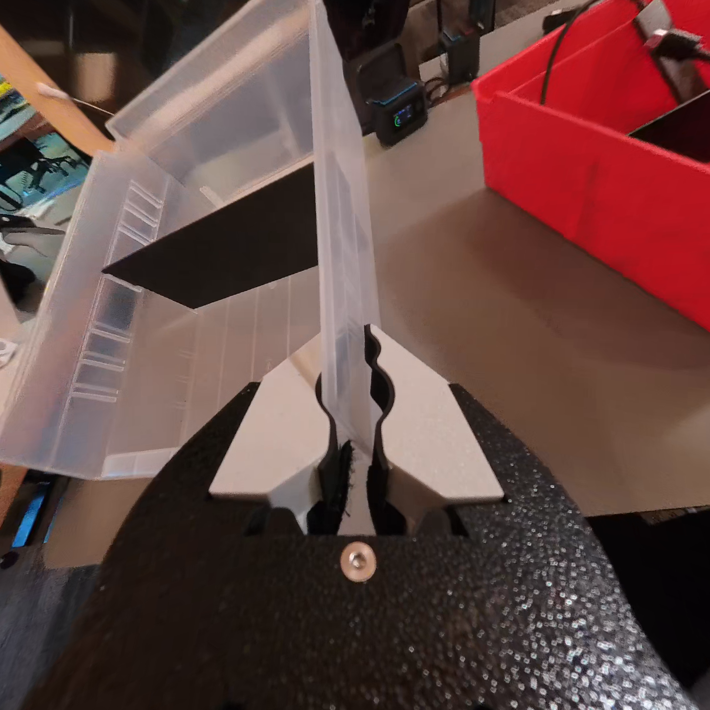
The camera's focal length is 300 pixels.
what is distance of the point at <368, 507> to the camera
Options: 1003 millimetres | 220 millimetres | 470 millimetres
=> 220 millimetres
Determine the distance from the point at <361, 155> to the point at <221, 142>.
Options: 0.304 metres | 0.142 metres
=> 0.142 metres
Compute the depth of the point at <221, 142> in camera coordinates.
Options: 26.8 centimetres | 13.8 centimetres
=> 26.8 centimetres
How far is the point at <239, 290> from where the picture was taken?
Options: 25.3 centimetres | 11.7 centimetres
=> 25.3 centimetres
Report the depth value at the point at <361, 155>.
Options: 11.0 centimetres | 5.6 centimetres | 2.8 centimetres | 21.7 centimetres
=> 21.7 centimetres
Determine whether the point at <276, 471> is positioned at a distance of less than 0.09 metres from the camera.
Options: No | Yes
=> Yes
